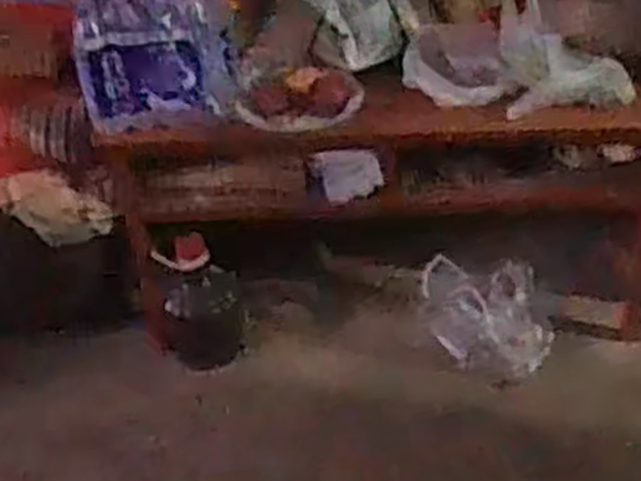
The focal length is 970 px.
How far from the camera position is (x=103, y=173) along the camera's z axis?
5.759ft

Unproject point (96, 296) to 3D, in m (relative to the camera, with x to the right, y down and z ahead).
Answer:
(-0.425, 0.105, 1.856)

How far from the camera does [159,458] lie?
1742 millimetres

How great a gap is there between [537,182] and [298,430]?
2.078 ft

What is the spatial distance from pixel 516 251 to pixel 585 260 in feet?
0.429

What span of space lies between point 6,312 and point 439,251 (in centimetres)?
84.2

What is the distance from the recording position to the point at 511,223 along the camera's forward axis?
1820 millimetres

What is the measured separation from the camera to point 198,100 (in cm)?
160.1

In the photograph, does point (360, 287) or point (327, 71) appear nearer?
point (327, 71)

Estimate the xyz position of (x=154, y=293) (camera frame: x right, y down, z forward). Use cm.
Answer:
(-31.4, 10.1, 185.2)

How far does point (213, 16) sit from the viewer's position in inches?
63.09

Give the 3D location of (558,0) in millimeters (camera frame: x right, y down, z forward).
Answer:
(419, -422, 1680)

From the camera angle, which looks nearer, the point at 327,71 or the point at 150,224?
the point at 327,71

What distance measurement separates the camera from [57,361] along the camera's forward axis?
6.133 feet

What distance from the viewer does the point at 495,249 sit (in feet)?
6.041

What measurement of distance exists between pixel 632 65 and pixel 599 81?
0.126 meters

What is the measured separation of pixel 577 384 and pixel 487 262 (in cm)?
28.9

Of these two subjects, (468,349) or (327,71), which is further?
(468,349)

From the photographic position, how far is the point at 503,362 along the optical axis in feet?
6.057

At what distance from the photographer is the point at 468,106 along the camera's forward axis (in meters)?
1.631

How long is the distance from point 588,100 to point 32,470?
1139mm
